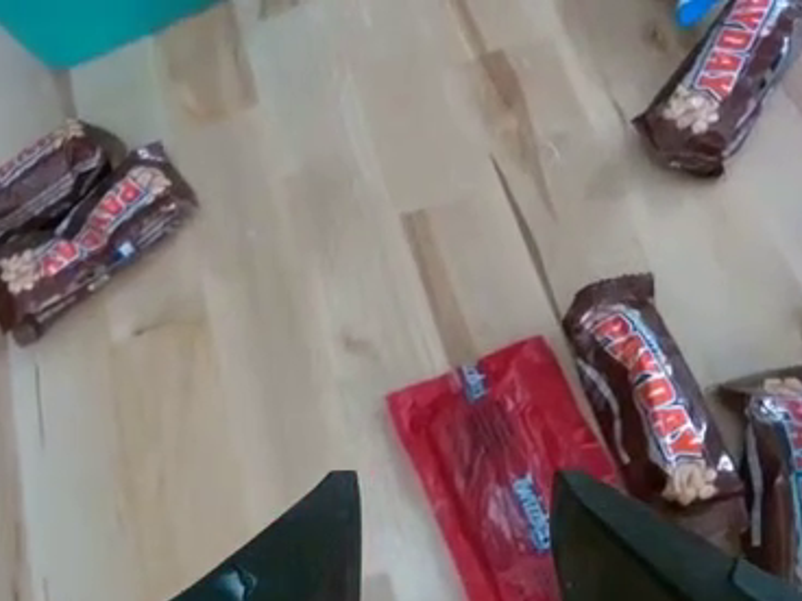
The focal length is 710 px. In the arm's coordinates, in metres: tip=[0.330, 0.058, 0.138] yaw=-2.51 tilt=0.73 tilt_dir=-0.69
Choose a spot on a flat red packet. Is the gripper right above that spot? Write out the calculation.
Flat red packet: at (491, 501)
Where the gripper would land: (528, 578)
Error right in the image ≈ -0.011 m
Error up in the image ≈ 0.025 m
Image right, in the arm's axes = (cos(yaw), sin(yaw)) = (cos(-2.51), sin(-2.51)) = (-0.807, -0.590)
Image up, in the arm's axes = (-sin(yaw), cos(yaw)) = (0.590, -0.807)
Move = error right × image right + error up × image up = -0.011 × (-0.807, -0.590) + 0.025 × (0.590, -0.807) = (0.024, -0.014) m
Goal = tip + move = (0.330, 0.058) + (0.024, -0.014) = (0.354, 0.044) m
Length of the move = √(0.024² + (-0.014)²) = 0.028 m
Lined up (within 0.02 m)? 0.028 ≥ 0.02, so no
